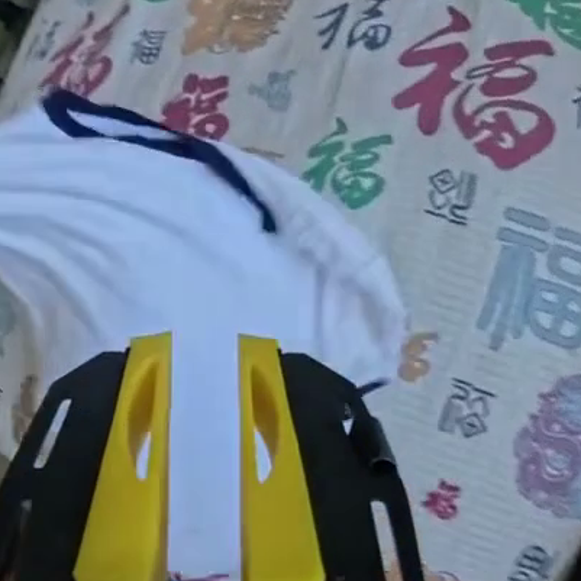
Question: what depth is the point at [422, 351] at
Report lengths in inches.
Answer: 17 in.

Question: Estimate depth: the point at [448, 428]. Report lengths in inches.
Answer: 16 in.

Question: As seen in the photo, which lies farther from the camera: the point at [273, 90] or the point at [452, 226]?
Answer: The point at [273, 90].

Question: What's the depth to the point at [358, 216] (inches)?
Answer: 18 in.

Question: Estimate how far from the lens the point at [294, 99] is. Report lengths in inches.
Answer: 19 in.

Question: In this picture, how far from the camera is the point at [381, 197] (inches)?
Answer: 18 in.

